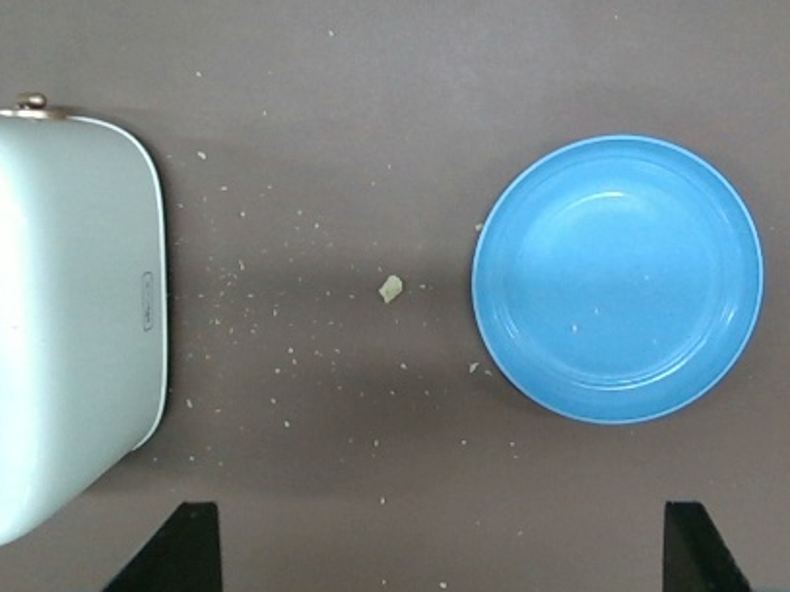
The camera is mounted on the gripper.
### Report the depth value at the blue plate. Round it.
approximately 0.52 m

### Report the depth value at the toaster. Round it.
approximately 0.36 m

### More than 0.097 m wide: is that true of the blue plate? True or false?
true

